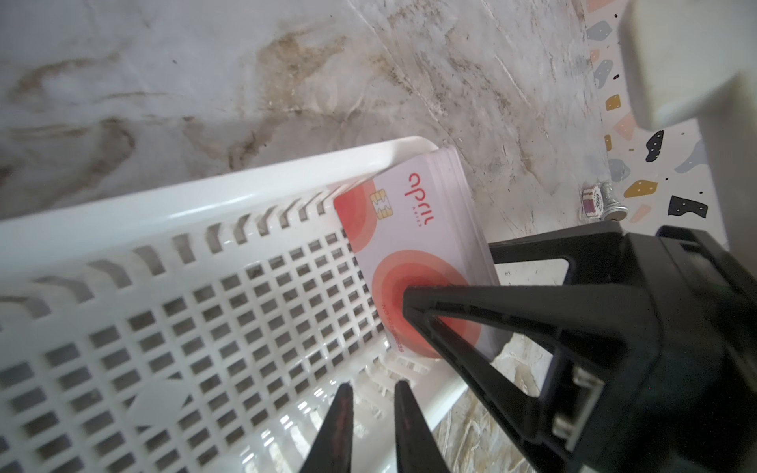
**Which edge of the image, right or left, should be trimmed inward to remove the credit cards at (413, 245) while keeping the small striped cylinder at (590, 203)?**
left

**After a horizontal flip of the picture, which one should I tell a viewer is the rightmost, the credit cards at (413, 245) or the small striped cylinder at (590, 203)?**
the credit cards

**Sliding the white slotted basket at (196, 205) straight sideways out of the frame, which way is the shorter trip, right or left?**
left

